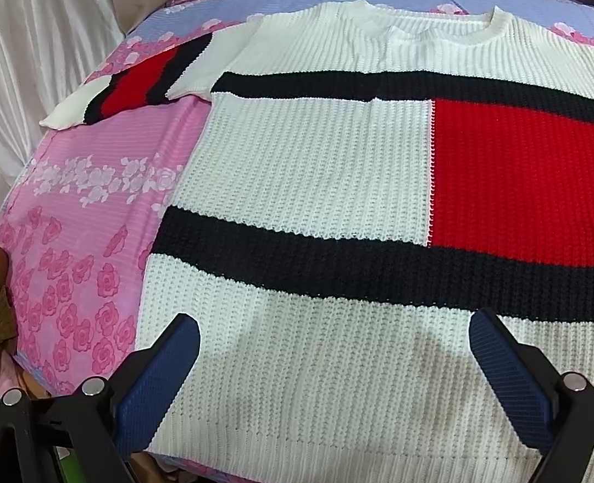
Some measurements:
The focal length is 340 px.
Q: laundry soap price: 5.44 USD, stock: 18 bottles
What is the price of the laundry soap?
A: 5.44 USD
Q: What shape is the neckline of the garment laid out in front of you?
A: Rounded
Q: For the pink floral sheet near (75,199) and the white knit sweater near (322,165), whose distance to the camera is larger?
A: the pink floral sheet
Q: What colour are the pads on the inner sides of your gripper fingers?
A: Dark blue
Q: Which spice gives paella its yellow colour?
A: Saffron
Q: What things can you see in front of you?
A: I can see a white, black and red knit sweater, a pink floral sheet, some pale fabric at the upper left and my two gripper fingers.
